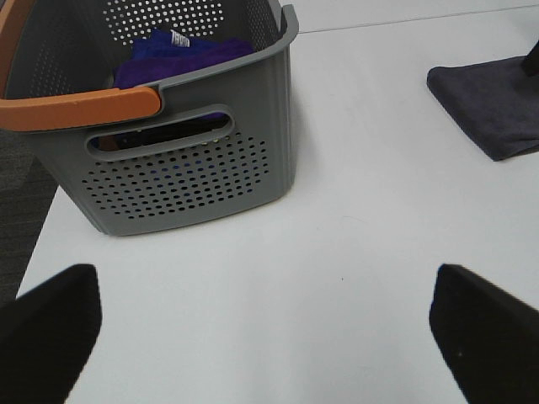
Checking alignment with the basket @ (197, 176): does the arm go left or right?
left

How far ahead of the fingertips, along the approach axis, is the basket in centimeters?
26.9 centimeters

